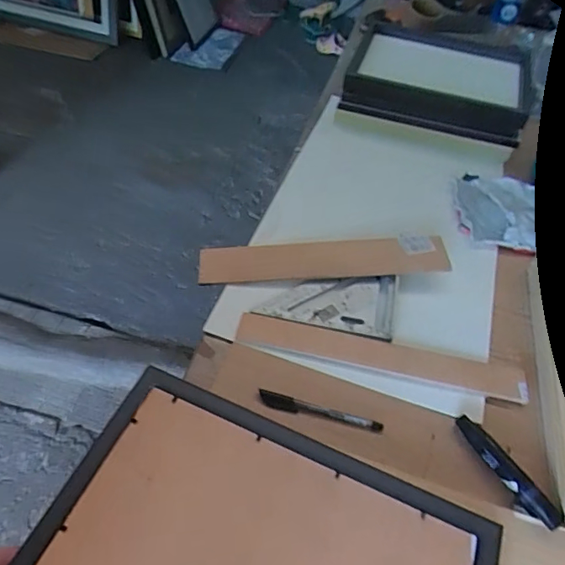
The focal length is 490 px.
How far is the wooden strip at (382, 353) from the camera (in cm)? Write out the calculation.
Endpoints: (237, 327), (527, 388)
True span ≈ 36.4 cm
Apparent span = sqrt((527 - 237)^2 + (388 - 327)^2) = 296 px
Distance = focal length * true span / apparent span = 490 * 36.4 / 296 = 60.3 cm
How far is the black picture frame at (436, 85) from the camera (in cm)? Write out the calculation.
Endpoints: (350, 63), (533, 102)
True span ≈ 36.6 cm
Apparent span = sqrt((533 - 350)^2 + (102 - 63)^2) = 187 px
Distance = focal length * true span / apparent span = 490 * 36.6 / 187 = 95.9 cm
